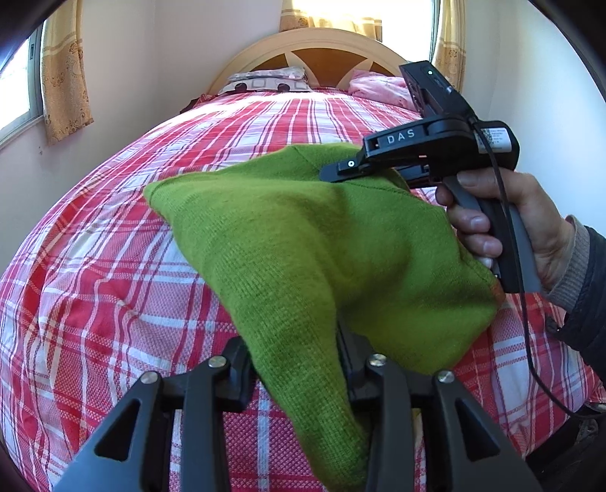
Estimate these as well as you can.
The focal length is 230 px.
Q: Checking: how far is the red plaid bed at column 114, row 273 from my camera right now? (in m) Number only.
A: 0.176
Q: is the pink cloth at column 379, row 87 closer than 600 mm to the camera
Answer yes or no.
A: No
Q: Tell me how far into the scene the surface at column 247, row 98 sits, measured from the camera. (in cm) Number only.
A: 92.7
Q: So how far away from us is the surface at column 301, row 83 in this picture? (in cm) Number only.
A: 119.1
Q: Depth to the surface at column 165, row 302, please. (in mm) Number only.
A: 159
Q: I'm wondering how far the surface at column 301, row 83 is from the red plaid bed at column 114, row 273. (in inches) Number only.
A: 61.1
